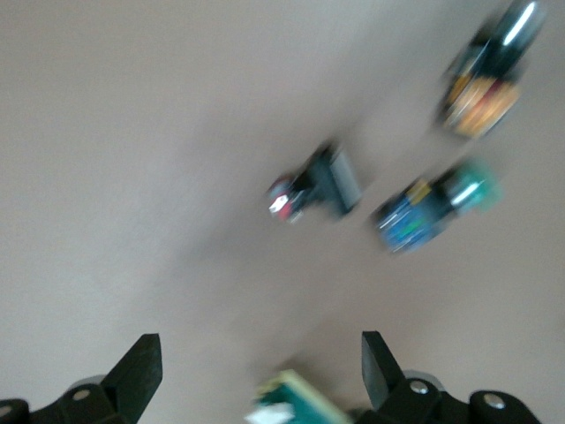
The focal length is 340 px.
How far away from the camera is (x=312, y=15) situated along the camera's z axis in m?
0.23

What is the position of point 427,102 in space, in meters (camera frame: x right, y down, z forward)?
(0.104, -0.081, 0.247)

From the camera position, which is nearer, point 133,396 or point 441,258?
point 133,396

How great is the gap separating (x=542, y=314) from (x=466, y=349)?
0.242 feet

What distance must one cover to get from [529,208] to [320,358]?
234mm

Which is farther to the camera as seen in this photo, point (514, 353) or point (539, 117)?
point (514, 353)

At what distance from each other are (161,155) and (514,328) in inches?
13.99

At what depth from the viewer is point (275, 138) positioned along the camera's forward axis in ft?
0.87

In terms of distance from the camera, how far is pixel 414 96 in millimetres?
246

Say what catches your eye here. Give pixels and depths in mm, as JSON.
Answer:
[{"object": "switch", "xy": [291, 405], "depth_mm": 338}]

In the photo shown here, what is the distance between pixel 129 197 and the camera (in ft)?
0.97

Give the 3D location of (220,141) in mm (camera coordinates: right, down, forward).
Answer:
(-51, -57, 271)

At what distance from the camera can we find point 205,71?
0.824 feet

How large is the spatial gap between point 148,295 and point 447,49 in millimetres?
329

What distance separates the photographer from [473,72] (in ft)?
0.71

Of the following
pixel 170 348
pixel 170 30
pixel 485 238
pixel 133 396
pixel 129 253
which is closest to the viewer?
pixel 133 396

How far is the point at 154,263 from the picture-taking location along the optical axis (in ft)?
1.05

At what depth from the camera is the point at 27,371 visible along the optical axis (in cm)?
39.2
